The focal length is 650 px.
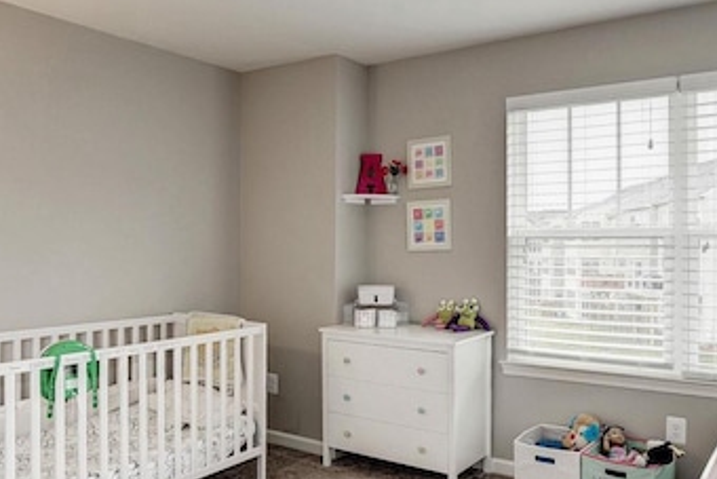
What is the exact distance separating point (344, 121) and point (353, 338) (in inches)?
50.1

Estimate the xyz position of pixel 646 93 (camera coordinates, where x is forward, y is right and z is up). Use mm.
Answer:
(2950, 1357, 683)

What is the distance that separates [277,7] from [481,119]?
47.4 inches

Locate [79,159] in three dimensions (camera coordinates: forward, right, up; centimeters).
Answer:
(345, -139, 40)

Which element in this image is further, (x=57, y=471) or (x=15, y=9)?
(x=15, y=9)

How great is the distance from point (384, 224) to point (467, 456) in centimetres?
143

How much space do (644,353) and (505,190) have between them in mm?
1089

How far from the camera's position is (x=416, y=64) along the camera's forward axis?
12.5ft

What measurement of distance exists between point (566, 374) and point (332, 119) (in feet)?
6.32

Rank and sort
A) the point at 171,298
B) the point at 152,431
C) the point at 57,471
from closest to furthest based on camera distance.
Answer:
the point at 57,471, the point at 152,431, the point at 171,298

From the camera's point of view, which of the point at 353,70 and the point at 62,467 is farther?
the point at 353,70

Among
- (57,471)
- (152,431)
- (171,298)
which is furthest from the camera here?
(171,298)

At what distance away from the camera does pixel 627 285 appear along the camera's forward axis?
3.03 metres

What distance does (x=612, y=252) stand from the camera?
121 inches

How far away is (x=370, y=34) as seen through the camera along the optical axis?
135 inches

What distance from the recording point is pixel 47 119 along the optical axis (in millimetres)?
3337

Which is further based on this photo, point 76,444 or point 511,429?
point 511,429

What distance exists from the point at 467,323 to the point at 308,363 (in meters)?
1.04

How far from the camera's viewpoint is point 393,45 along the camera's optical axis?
3597 mm

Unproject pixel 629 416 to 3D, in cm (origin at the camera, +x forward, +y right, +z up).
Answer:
(299, 131, -85)

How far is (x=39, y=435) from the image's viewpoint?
7.93 feet

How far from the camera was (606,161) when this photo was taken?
310 centimetres

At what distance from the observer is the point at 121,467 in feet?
8.85
